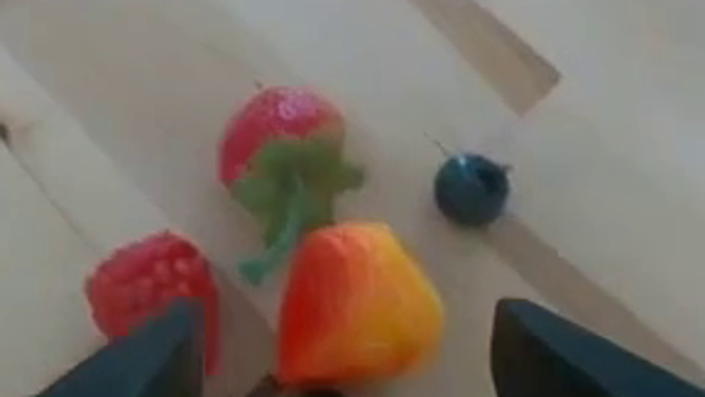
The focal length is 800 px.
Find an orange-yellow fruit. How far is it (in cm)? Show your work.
Pixel: (356, 310)
Edges: (359, 221), (359, 383)
Apparent span = 383 - 221 = 162 px
Actual span ~ 2.8 cm
Depth = focal length * actual span / apparent span = 800 * 2.8 / 162 = 13.8 cm
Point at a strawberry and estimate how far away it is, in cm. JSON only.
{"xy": [285, 143], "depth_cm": 14.7}
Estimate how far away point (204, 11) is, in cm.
17.9
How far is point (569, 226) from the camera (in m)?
0.165
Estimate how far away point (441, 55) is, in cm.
17.8
